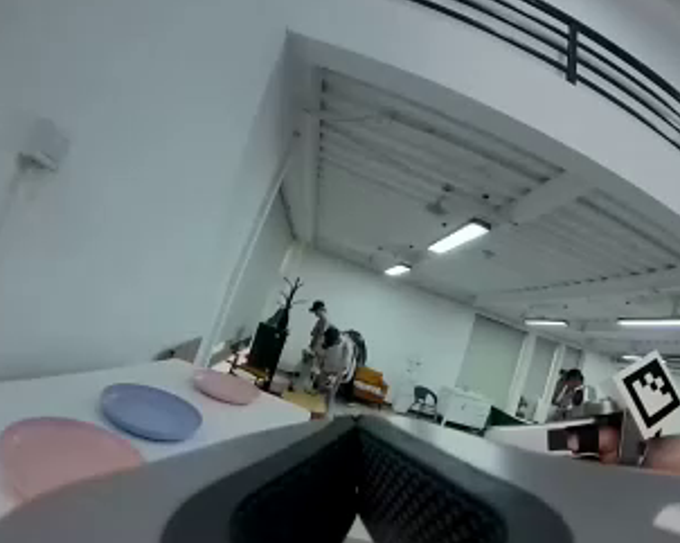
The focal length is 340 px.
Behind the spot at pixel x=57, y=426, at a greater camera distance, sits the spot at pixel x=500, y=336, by 558 cm.
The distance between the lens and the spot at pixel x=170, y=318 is 154 cm.
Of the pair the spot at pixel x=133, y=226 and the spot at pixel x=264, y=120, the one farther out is the spot at pixel x=264, y=120.
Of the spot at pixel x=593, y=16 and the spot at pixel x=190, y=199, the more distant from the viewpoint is the spot at pixel x=593, y=16.
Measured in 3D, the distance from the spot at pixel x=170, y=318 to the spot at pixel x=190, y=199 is 60 cm.
